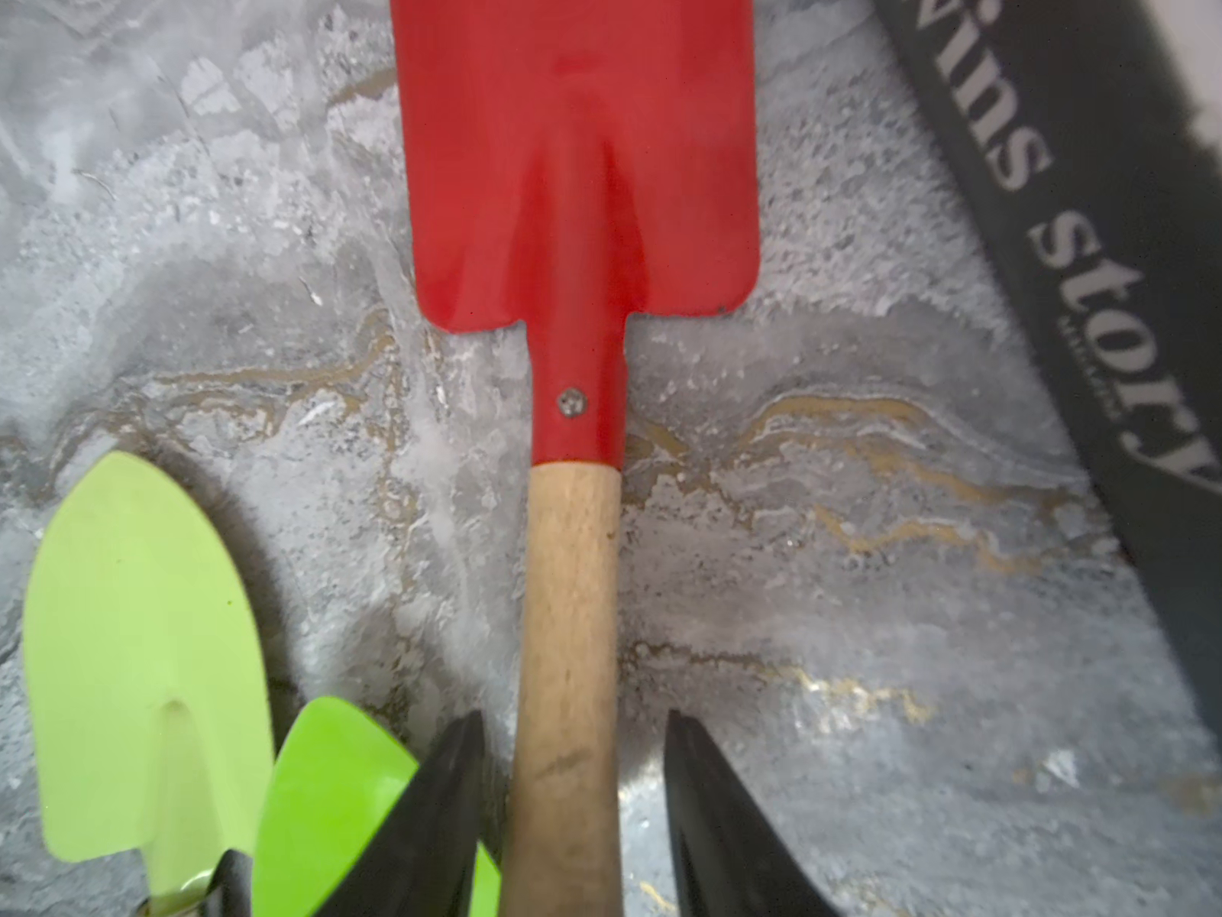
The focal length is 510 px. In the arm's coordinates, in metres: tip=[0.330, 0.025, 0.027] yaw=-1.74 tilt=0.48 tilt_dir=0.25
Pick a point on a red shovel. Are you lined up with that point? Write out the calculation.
Red shovel: at (580, 109)
Spot straight below the gripper: (581, 744)
Error right in the picture: about -0.003 m
Error up in the picture: about 0.114 m
Picture right, in the arm's axes = (cos(yaw), sin(yaw)) = (cos(-1.74), sin(-1.74)) = (-0.168, -0.986)
Picture up, in the arm's axes = (-sin(yaw), cos(yaw)) = (0.986, -0.168)
Move = error right * picture right + error up * picture up = -0.003 * (-0.168, -0.986) + 0.114 * (0.986, -0.168) = (0.113, -0.016) m
New position = tip + move = (0.330, 0.025) + (0.113, -0.016) = (0.443, 0.009) m
Distance to move = sqrt(0.113^2 + (-0.016)^2) = 0.114 m
Lined up (within 0.02 m)? 0.114 >= 0.02, so no
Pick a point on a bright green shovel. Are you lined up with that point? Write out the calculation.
Bright green shovel: at (142, 654)
Spot straight below the gripper: (581, 744)
Error right in the picture: about -0.119 m
Error up in the picture: about 0.000 m
Picture right, in the arm's axes = (cos(yaw), sin(yaw)) = (cos(-1.74), sin(-1.74)) = (-0.168, -0.986)
Picture up, in the arm's axes = (-sin(yaw), cos(yaw)) = (0.986, -0.168)
Move = error right * picture right + error up * picture up = -0.119 * (-0.168, -0.986) + 0.000 * (0.986, -0.168) = (0.020, 0.117) m
New position = tip + move = (0.330, 0.025) + (0.020, 0.117) = (0.350, 0.142) m
Distance to move = sqrt(0.020^2 + 0.117^2) = 0.119 m
Lined up (within 0.02 m)? 0.119 >= 0.02, so no
